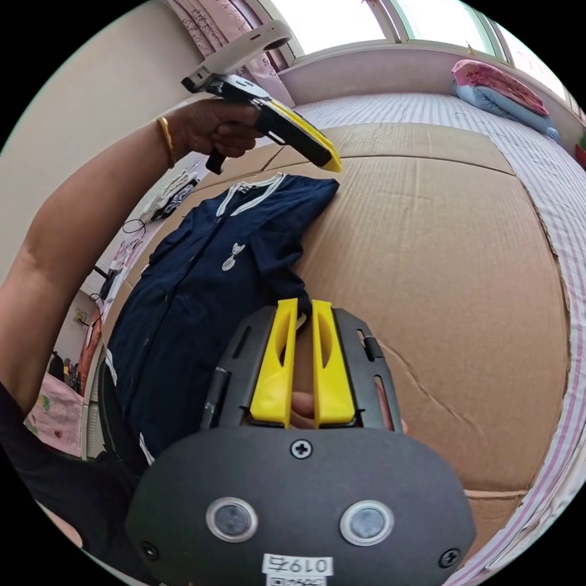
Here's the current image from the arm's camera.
Measured from the camera, the spot at pixel 212,203 is seven hundred twenty-five millimetres away.
Of the spot at pixel 388,297 and the spot at pixel 206,348, the one in front from the camera's view is the spot at pixel 388,297.
The distance from the camera to the spot at pixel 288,177 is five hundred thirty-three millimetres.
